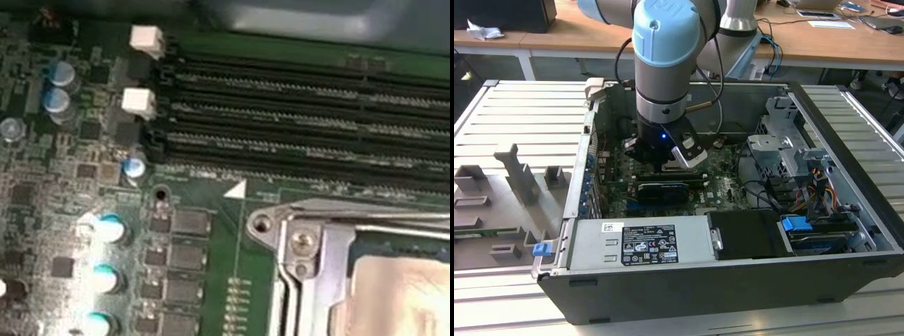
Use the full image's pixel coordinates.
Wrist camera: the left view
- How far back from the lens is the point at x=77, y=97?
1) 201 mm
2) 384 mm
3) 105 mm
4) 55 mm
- 1
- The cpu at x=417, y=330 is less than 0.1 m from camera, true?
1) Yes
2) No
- 2
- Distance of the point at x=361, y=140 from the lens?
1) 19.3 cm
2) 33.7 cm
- 1
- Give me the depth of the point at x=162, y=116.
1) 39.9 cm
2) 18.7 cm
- 2
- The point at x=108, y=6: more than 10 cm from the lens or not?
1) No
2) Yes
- 2
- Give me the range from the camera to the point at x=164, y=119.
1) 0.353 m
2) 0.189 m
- 2
